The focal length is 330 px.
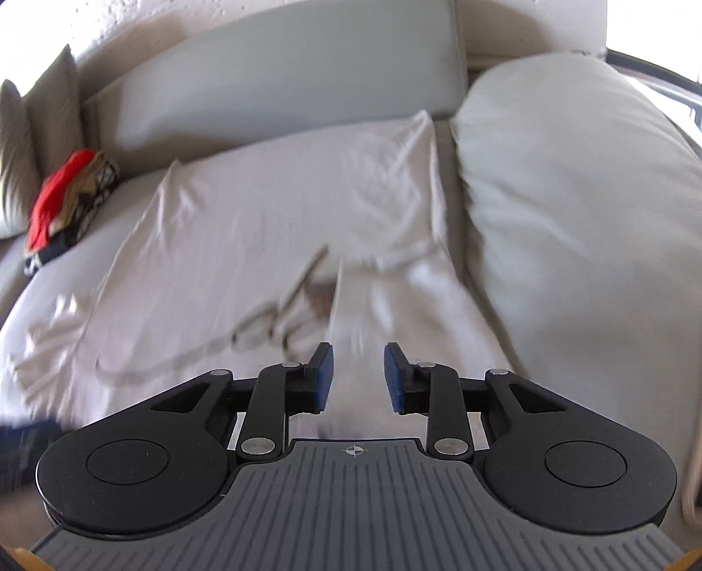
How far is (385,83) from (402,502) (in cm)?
54.6

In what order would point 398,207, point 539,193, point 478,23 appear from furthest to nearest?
point 478,23 → point 398,207 → point 539,193

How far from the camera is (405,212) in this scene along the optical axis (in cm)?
31.8

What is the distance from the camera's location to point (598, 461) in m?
0.045

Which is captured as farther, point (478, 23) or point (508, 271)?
point (478, 23)

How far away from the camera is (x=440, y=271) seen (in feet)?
0.835

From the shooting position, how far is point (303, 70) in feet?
1.529

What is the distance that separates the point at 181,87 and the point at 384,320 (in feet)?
2.062

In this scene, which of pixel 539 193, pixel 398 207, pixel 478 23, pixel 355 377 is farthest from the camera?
pixel 478 23

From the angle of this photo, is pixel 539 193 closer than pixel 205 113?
Yes

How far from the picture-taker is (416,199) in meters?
0.329

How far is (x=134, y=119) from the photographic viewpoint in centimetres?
55.7

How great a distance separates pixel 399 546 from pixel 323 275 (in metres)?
0.247

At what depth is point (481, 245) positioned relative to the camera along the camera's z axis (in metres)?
0.267

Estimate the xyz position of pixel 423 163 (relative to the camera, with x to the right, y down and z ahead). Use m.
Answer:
(0.081, -0.142, 0.370)

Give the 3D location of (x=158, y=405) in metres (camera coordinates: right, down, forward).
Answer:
(-0.050, 0.031, 0.068)

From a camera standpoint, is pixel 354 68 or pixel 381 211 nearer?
pixel 381 211

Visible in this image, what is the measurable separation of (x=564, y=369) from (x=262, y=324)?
0.713 feet

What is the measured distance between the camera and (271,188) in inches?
15.56

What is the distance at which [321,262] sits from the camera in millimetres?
290

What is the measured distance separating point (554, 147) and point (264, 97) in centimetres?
47.2

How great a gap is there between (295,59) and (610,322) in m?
0.567

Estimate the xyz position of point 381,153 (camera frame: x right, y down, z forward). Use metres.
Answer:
(0.032, -0.166, 0.401)
